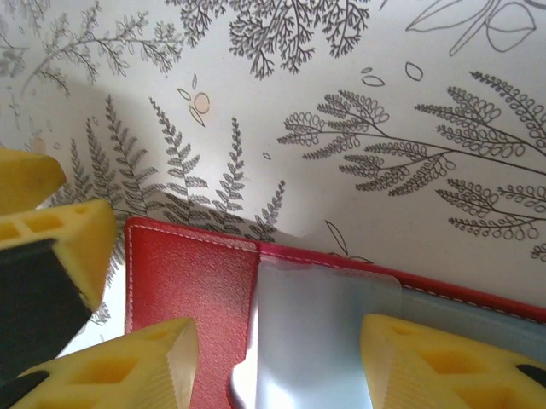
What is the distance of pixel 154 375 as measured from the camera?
63 millimetres

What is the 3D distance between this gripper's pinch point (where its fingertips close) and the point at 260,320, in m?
0.019

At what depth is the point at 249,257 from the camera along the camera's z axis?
11.5 cm

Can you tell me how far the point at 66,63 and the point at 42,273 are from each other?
11.3 centimetres

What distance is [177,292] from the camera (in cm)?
13.3

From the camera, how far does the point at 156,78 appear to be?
131 mm

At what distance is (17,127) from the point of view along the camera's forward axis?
0.646 feet

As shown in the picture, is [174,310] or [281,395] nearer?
[281,395]

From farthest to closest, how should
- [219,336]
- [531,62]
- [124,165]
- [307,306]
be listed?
1. [124,165]
2. [219,336]
3. [307,306]
4. [531,62]

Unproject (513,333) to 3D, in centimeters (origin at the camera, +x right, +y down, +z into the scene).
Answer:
(5.7, 3.1, 7.9)

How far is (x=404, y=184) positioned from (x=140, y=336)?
0.250 ft

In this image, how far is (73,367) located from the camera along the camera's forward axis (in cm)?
6.4

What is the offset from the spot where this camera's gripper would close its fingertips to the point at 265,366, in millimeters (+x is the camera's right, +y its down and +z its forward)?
(-4, 18, 17)

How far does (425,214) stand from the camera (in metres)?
0.087

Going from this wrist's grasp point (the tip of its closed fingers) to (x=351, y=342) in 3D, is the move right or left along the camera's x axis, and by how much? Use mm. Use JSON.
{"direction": "right", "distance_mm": 21}

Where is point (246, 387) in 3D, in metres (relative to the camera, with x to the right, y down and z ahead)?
(-0.010, 0.067, 0.121)

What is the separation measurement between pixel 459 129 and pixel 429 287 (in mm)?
41

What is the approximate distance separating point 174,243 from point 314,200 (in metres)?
0.060

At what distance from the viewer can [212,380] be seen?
13.2cm

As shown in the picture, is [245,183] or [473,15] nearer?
[473,15]

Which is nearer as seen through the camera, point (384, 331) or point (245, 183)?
point (384, 331)

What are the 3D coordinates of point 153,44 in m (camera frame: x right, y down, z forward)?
(-0.048, -0.063, 0.130)

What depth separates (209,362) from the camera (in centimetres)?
13.1

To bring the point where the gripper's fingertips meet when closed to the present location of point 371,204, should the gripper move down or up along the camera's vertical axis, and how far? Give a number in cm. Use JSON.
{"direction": "up", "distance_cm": 3.5}

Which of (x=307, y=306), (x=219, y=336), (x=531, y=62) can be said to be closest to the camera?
(x=531, y=62)

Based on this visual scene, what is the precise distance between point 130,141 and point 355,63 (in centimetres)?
10.1

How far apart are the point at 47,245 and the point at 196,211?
0.163 feet
